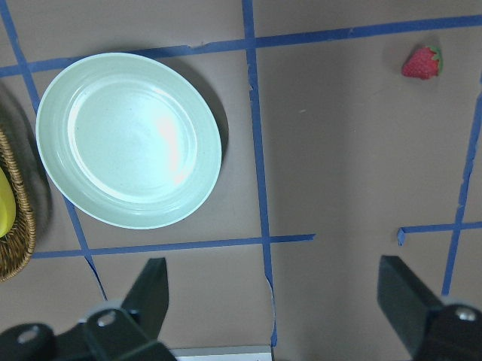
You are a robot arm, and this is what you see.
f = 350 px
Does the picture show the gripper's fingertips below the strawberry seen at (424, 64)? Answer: yes
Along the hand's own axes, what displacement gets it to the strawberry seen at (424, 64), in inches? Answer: right: 5.9 in; up: 4.3 in; forward: 7.9 in
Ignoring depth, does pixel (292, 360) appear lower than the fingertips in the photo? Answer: yes
